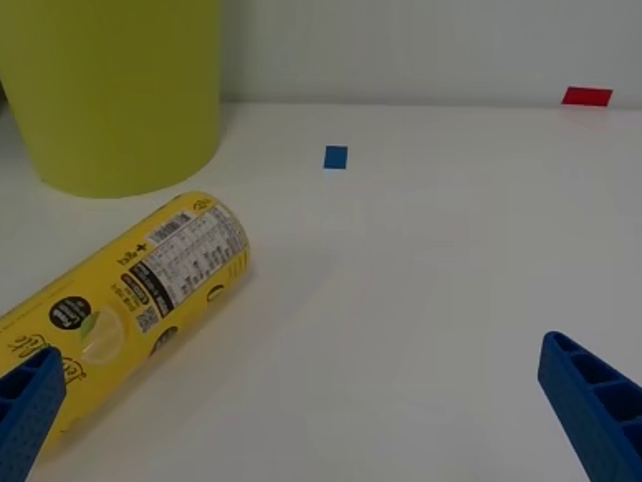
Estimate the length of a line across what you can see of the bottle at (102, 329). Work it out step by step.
Real size ≈ 6.0 cm
Edges: (61, 276), (133, 369)
Size in the image = sqrt((133 - 61)^2 + (369 - 276)^2) = 118 px
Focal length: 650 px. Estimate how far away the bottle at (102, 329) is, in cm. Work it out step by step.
Distance = focal length * real size / size in the image = 650 * 6.0 / 118 = 33.1 cm
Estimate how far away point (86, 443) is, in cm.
32.3
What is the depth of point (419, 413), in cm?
33.8
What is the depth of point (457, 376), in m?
0.36
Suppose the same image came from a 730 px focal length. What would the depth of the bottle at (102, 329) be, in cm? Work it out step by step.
Distance = focal length * real size / size in the image = 730 * 6.0 / 118 = 37.1 cm
